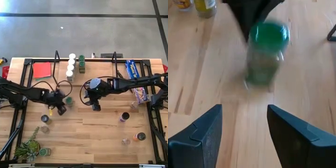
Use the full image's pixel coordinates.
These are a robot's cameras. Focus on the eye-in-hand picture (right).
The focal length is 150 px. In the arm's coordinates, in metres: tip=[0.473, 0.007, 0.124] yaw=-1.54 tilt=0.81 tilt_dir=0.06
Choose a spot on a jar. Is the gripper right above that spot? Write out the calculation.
Jar: at (266, 51)
Spot straight below the gripper: (241, 135)
Error right in the image: about 0.030 m
Error up in the image: about 0.082 m
Image right, in the arm's axes = (cos(yaw), sin(yaw)) = (cos(-1.54), sin(-1.54)) = (0.031, -1.000)
Image up, in the arm's axes = (-sin(yaw), cos(yaw)) = (1.000, 0.031)
Move = error right * image right + error up * image up = 0.030 * (0.031, -1.000) + 0.082 * (1.000, 0.031) = (0.083, -0.027) m
New position = tip + move = (0.473, 0.007) + (0.083, -0.027) = (0.556, -0.020) m
Length of the move = sqrt(0.083^2 + (-0.027)^2) = 0.087 m
Lined up (within 0.02 m)? 0.087 >= 0.02, so no
